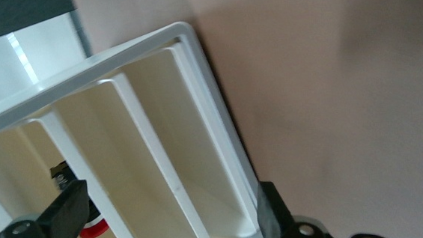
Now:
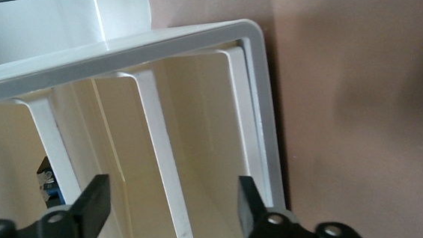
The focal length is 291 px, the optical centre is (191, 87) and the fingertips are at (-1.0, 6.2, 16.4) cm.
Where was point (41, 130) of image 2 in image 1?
[56, 138]
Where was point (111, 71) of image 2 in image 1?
[94, 80]
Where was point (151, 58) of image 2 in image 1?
[120, 63]
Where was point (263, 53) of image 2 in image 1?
[197, 42]
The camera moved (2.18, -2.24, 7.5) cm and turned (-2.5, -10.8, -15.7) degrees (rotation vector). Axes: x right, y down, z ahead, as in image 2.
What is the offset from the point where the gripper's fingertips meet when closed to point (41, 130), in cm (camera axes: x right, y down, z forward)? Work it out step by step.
Match in image 1: (56, 138)
Lens distortion: small
Without the rotation = (56, 138) rotated by (2.5, 10.8, 15.7) degrees = (112, 94)
Disparity in x = 112 - 41 = 71 px
Pixels from centre = 112 - 191 = -79 px
Depth = (focal length · move right - pixels from centre · move ahead) / disparity = (291 · 2.18 - (-79) · 7.5) / 71 = (634.38 - (-592.5)) / 71 = 1226.88 / 71 = 17.3 cm
Right of the camera = (x - centre x) · depth / focal length = (41 - 191) · 17.3 / 291 = -8.9 cm
Down from the camera = (y - centre y) · depth / focal length = (130 - 87) · 17.3 / 291 = 2.6 cm
Offset = (right, down, depth) - fingertips = (-8.9, 2.6, 17.3) - (-1.0, 6.2, 16.4) = (-7.9, -3.6, 0.9) cm
Between the fingers? no
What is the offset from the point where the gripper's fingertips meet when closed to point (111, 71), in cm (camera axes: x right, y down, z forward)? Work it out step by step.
Match in image 1: (94, 80)
Lens distortion: small
Without the rotation = (94, 80) rotated by (2.5, 10.8, 15.7) degrees = (158, 50)
Disparity in x = 158 - 111 = 47 px
Pixels from centre = 158 - 191 = -33 px
Depth = (focal length · move right - pixels from centre · move ahead) / disparity = (291 · 2.18 - (-33) · 7.5) / 47 = (634.38 - (-247.5)) / 47 = 881.88 / 47 = 18.8 cm
Right of the camera = (x - centre x) · depth / focal length = (111 - 191) · 18.8 / 291 = -5.2 cm
Down from the camera = (y - centre y) · depth / focal length = (71 - 87) · 18.8 / 291 = -1.0 cm
Offset = (right, down, depth) - fingertips = (-5.2, -1.0, 18.8) - (-1.0, 6.2, 16.4) = (-4.2, -7.2, 2.4) cm
Between the fingers? no
